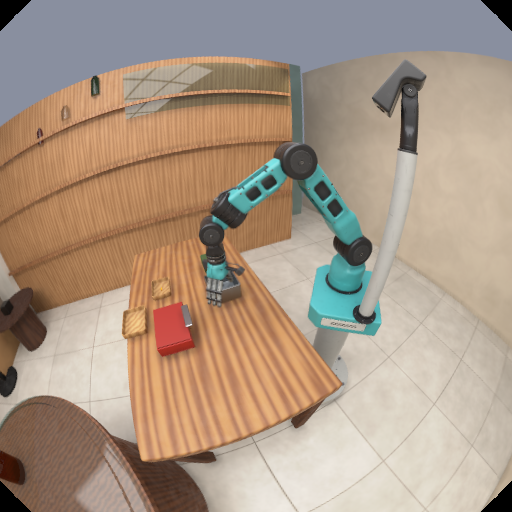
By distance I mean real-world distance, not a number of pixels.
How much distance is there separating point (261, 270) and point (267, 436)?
1.747 metres

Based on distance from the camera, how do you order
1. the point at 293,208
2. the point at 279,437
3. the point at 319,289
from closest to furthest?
the point at 319,289
the point at 279,437
the point at 293,208

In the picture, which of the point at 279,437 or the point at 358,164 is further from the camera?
the point at 358,164

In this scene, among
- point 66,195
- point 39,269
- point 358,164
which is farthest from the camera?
point 358,164

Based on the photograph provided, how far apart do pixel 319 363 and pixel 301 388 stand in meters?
0.115

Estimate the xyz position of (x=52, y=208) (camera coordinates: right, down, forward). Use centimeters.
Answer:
(-218.2, -50.9, 138.0)

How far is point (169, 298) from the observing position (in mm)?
938

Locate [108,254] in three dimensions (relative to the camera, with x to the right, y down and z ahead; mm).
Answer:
(-1702, -17, 1944)

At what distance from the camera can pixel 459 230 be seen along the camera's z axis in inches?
57.08

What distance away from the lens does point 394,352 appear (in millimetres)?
1307

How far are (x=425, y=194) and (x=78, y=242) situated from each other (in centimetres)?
402.3

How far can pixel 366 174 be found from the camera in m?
2.502

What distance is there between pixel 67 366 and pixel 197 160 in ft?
8.270

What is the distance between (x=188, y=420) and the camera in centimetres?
46.3

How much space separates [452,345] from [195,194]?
121.94 inches

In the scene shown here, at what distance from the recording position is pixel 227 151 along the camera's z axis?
201.6cm

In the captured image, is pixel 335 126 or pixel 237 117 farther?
pixel 335 126

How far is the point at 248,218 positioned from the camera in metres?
2.541

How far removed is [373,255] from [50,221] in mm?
4050

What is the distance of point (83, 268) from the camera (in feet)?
6.061

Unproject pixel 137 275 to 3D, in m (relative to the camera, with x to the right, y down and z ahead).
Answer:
(-0.723, 0.119, 1.106)

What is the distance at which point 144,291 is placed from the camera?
3.224 ft

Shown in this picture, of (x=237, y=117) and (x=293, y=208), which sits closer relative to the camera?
(x=237, y=117)
